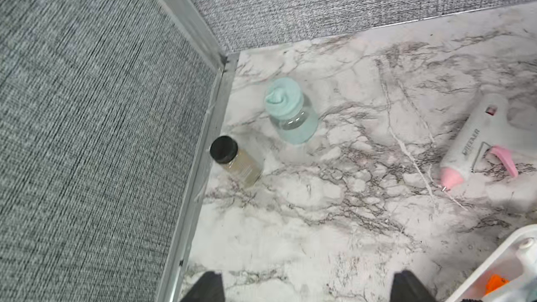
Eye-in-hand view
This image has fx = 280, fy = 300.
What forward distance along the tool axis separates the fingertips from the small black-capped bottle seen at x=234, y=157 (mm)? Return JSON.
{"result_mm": 311}
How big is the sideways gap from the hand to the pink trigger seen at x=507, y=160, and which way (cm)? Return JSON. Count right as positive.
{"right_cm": 28.6}
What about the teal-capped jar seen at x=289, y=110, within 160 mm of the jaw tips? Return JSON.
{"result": false}
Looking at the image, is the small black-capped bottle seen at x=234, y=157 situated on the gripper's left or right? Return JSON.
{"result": "left"}
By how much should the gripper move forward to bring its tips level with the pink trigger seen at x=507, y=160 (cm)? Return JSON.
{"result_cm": 26.7}
